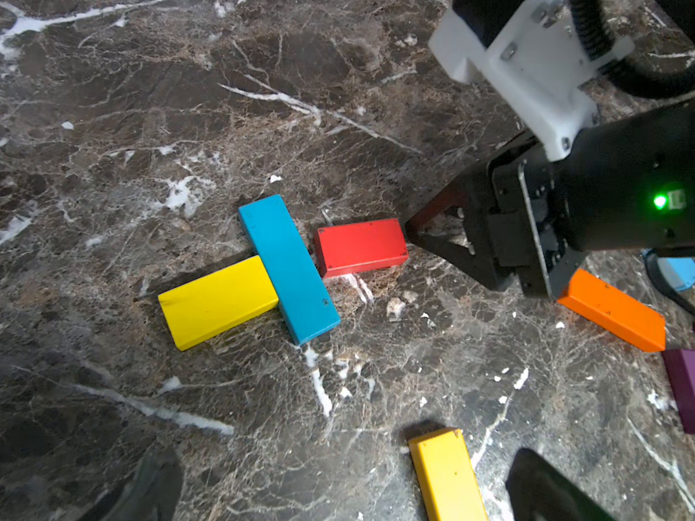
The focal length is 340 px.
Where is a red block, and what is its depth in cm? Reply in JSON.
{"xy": [361, 247], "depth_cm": 22.5}
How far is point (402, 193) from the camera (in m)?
0.266
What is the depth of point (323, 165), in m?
0.257
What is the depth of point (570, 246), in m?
0.170
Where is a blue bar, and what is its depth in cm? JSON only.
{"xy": [307, 309], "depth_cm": 20.3}
